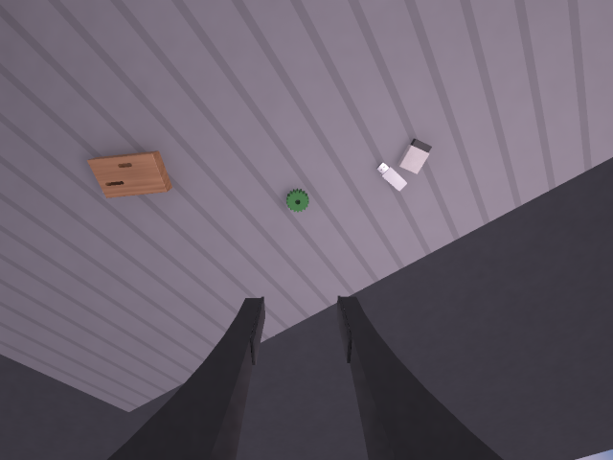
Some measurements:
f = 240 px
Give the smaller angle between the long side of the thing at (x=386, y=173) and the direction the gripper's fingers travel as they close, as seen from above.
39 deg
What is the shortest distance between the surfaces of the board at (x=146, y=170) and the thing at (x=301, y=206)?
15.8 cm
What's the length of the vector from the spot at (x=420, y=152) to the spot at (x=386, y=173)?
4.9 cm
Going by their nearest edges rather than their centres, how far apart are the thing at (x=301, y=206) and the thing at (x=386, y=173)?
10.2 cm
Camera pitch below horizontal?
61 deg
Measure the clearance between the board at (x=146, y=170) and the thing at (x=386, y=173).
28.4 cm
